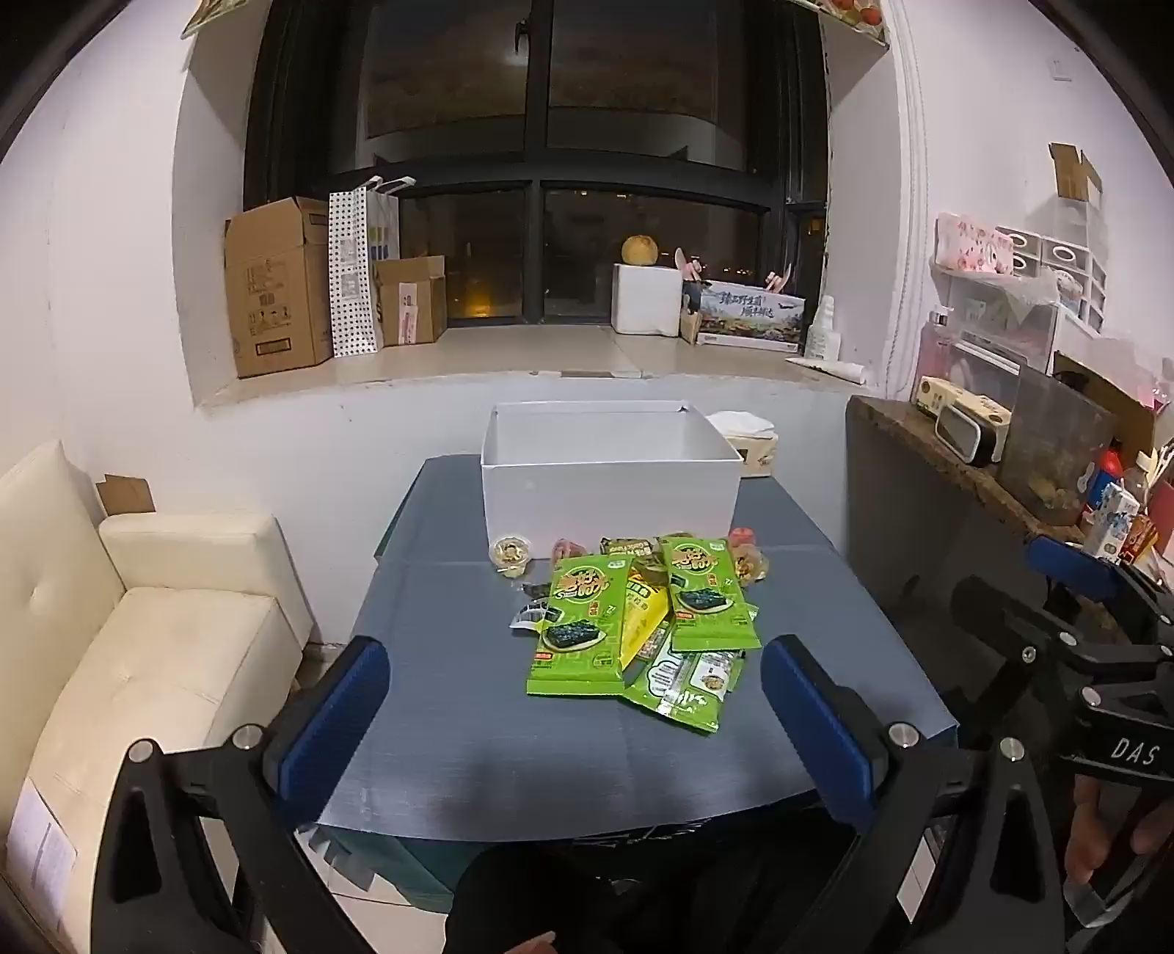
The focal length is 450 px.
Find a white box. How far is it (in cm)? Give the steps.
Position in the image: (580, 472)
Opposite edges: (483, 483), (741, 470)
Size in pixels = √((741 − 483)² + (483 − 470)²) = 258 px
Real size ≈ 28.1 cm
Distance = focal length × real size / size in pixels = 450 × 28.1 / 258 = 49.0 cm
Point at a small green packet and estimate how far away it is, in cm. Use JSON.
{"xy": [577, 660], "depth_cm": 34.7}
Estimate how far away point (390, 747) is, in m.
0.298
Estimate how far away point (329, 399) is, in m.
0.709
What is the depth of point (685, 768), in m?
0.295
